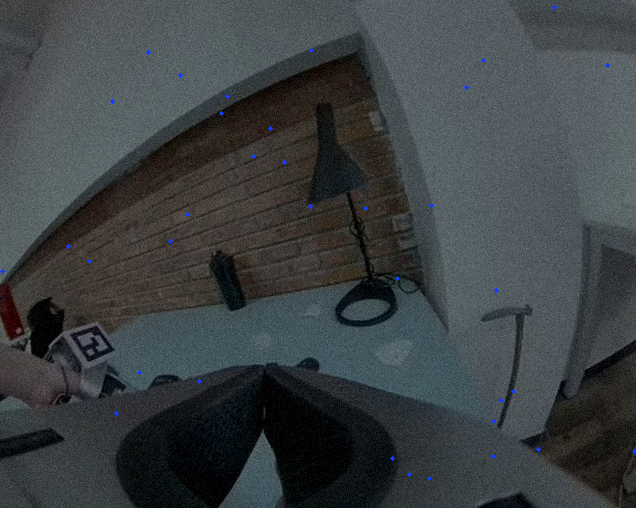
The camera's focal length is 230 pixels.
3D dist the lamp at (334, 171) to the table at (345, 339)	336 millimetres
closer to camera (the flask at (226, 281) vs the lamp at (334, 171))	The lamp
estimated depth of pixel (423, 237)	627 millimetres
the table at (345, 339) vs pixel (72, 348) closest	Pixel (72, 348)
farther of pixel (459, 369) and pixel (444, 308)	Pixel (444, 308)
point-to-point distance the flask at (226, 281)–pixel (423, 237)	611 millimetres
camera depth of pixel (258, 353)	463 millimetres
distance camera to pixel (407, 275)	724 millimetres
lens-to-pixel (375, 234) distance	710 millimetres
